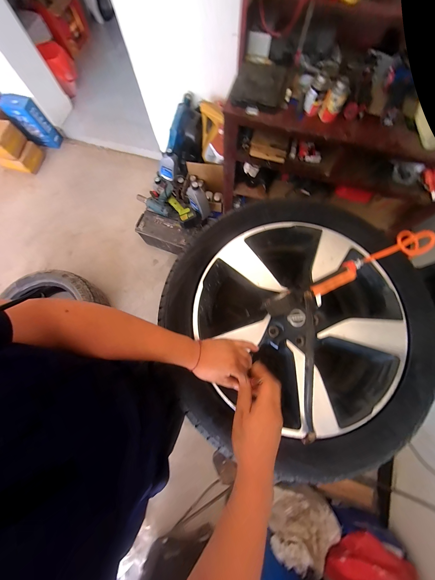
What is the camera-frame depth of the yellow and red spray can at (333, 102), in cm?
73.2
